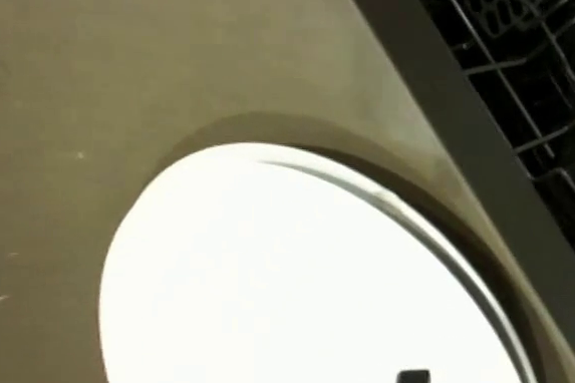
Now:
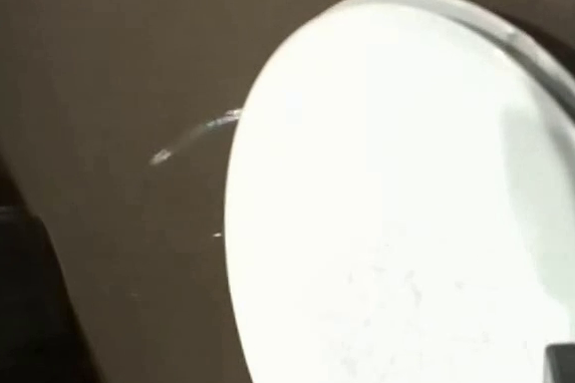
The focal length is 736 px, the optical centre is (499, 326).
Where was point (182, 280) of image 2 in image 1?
[25, 367]
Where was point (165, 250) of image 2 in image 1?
[0, 339]
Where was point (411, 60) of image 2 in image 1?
[284, 202]
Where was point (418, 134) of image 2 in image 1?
[295, 258]
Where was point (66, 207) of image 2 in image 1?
out of view
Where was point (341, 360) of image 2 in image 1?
out of view
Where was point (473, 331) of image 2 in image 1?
out of view
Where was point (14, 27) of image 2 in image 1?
out of view
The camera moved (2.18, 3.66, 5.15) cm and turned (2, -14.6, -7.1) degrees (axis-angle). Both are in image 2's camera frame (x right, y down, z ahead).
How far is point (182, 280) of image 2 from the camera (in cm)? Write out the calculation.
In image 1: (25, 367)
Lens distortion: small
Corrected for the turn = (25, 367) rotated by (-2, 14.6, 7.1) degrees = (254, 345)
Shift in x = 254 - 182 = 72 px
Pixels from centre = 254 - 499 = -245 px
Depth = (focal length * move right - pixels from centre * move ahead) / shift = (736 * 2.18 - (-245) * 5.15) / 72 = (1604.48 - (-1261.75)) / 72 = 2866.23 / 72 = 39.8 cm
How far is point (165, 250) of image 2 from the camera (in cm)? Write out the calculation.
In image 1: (0, 339)
Lens distortion: small
Corrected for the turn = (0, 339) rotated by (-2, 14.6, 7.1) degrees = (238, 318)
Shift in x = 238 - 165 = 73 px
Pixels from centre = 238 - 499 = -261 px
Depth = (focal length * move right - pixels from centre * move ahead) / shift = (736 * 2.18 - (-261) * 5.15) / 73 = (1604.48 - (-1344.15)) / 73 = 2948.63 / 73 = 40.4 cm
